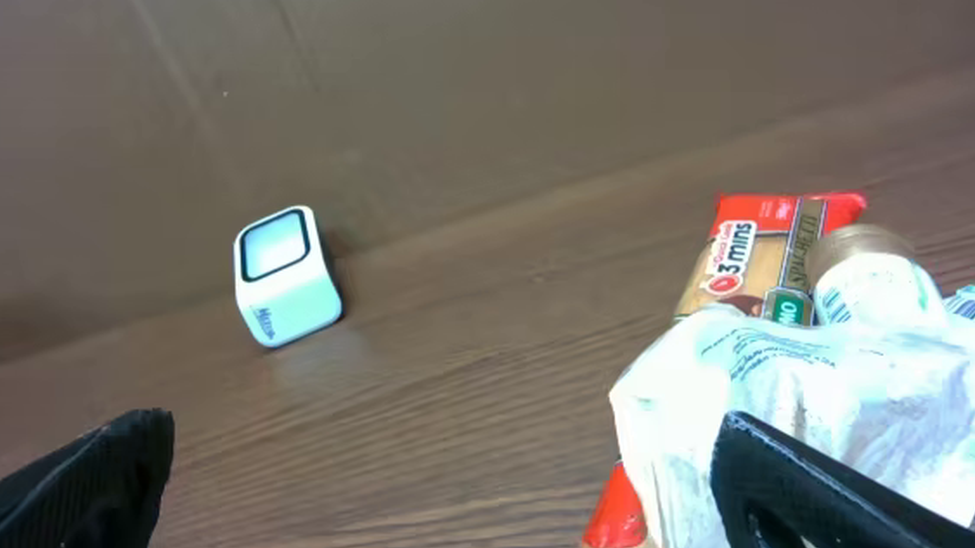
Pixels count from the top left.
The horizontal offset in the image from the tool tip to the white barcode scanner near column 288, row 295 is 142 millimeters left.
The forward distance from the fingertips along the gripper's axis to the white barcode scanner near column 288, row 295 is 377 millimeters.
